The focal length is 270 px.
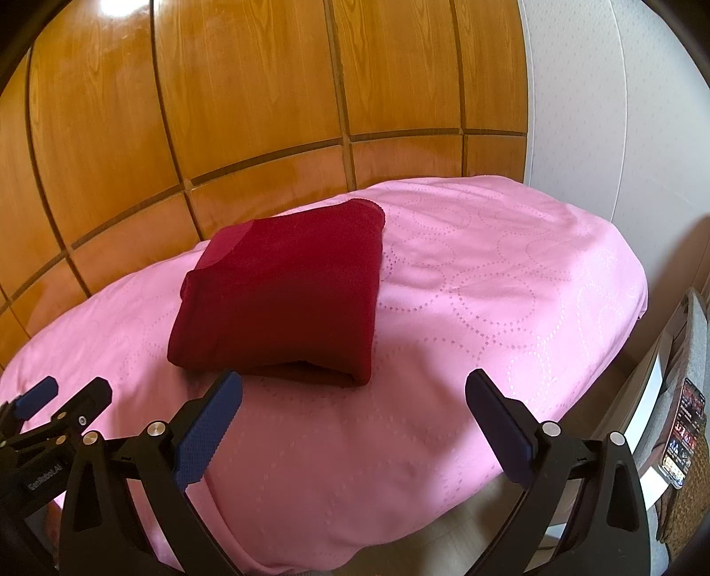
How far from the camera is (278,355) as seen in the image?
22.8 cm

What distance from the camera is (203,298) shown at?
0.261m

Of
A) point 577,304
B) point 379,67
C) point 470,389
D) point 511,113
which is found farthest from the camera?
point 511,113

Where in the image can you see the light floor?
(466,532)

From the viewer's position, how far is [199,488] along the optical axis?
15.2 cm

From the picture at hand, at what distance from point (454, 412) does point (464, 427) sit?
17 millimetres

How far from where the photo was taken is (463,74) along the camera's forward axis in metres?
0.583

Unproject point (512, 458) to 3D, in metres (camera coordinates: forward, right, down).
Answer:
(0.064, 0.051, 0.057)

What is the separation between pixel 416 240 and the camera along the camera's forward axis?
417 mm

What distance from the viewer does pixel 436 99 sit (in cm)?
60.4

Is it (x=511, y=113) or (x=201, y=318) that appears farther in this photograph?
(x=511, y=113)

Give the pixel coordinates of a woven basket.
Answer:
(688, 505)

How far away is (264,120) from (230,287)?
0.426 metres

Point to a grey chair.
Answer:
(692,354)

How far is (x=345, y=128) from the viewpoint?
567 mm

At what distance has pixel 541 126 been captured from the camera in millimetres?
738

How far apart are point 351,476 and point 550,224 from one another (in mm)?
557

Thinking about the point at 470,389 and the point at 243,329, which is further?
the point at 243,329

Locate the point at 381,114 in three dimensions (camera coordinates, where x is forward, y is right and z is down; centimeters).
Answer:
(57.8, 6.2, -43.5)

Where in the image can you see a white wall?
[599, 110]

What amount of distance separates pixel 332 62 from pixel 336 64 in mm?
12
